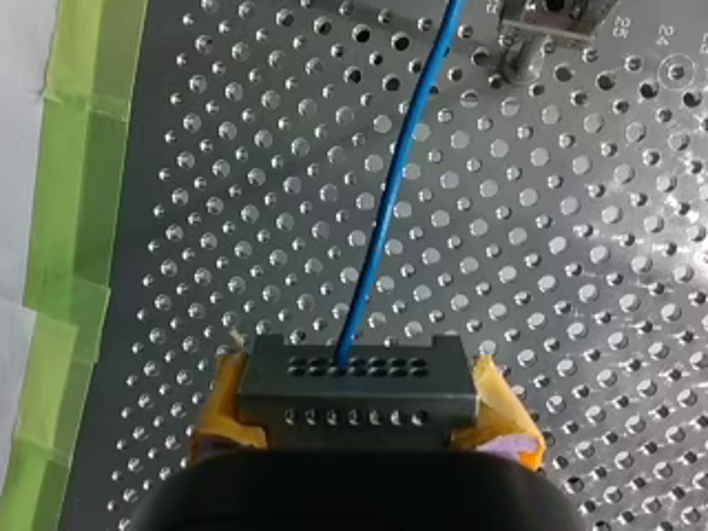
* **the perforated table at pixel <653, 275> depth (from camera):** 33 cm
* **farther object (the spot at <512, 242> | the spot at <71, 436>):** the spot at <71, 436>
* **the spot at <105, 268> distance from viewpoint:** 38 cm
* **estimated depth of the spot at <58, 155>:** 37 cm
